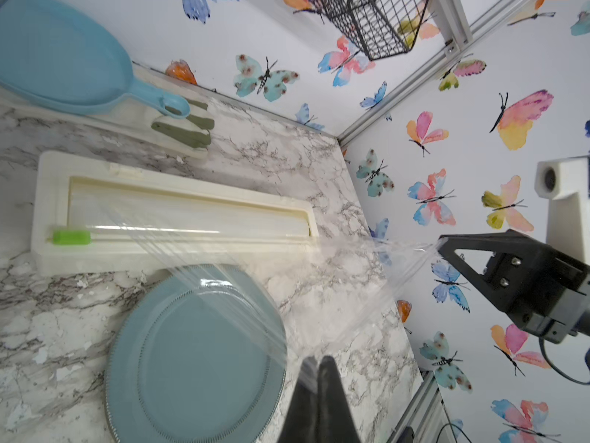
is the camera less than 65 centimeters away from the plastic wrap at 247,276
yes
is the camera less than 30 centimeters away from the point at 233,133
no
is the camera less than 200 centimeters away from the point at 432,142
yes
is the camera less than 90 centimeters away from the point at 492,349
yes
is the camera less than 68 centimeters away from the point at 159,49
yes
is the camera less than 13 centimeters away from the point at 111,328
no
